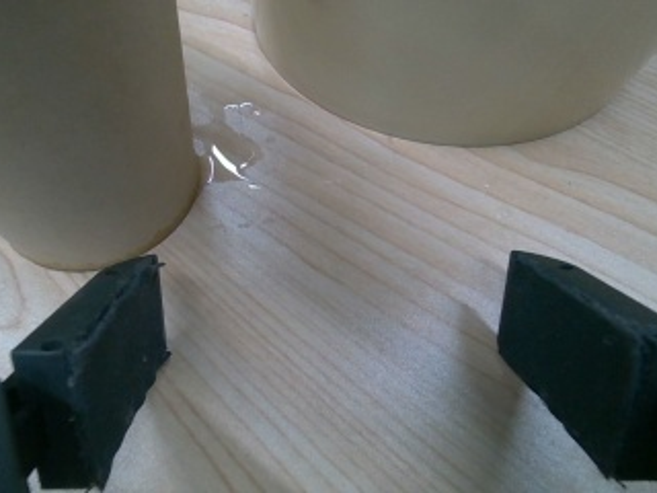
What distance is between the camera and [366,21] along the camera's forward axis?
10.8cm

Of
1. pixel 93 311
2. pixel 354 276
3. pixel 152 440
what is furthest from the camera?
pixel 354 276

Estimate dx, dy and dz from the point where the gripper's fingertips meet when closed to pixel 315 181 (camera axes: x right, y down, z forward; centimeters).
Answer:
(-0.4, -2.5, 1.3)

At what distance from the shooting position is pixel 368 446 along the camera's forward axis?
9.3 centimetres

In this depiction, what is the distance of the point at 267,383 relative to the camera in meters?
0.098

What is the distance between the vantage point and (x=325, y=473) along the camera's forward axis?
9.0 cm

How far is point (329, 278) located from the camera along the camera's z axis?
111 millimetres

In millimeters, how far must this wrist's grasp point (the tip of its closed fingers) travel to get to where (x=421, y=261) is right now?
23

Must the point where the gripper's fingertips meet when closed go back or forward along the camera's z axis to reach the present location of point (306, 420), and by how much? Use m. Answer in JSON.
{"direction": "back", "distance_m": 0.018}

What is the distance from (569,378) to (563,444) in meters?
0.033

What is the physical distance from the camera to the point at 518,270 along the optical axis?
85 millimetres

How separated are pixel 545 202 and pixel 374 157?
0.048 m

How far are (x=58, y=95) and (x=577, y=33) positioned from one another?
0.108 m

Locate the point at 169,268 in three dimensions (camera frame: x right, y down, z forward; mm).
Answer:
(-40, 5, 110)

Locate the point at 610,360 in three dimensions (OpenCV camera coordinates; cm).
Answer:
(3.9, 1.6, 6.4)

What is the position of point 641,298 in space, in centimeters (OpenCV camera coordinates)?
(7.6, 1.3, 11.4)

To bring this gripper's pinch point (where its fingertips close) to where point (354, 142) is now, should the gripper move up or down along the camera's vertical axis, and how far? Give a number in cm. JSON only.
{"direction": "up", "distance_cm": 3.7}

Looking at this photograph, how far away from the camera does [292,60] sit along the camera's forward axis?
13.6cm

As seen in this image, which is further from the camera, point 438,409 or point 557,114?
point 557,114

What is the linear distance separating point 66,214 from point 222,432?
0.055 meters

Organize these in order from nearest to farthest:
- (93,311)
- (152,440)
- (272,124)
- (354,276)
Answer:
1. (93,311)
2. (152,440)
3. (354,276)
4. (272,124)

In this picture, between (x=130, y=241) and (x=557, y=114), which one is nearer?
(x=130, y=241)

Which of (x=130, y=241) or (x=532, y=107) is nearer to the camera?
(x=130, y=241)

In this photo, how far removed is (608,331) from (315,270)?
64mm

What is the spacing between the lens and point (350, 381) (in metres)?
0.099

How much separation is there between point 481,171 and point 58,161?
0.107 meters

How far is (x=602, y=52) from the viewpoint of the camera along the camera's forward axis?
11.2 centimetres
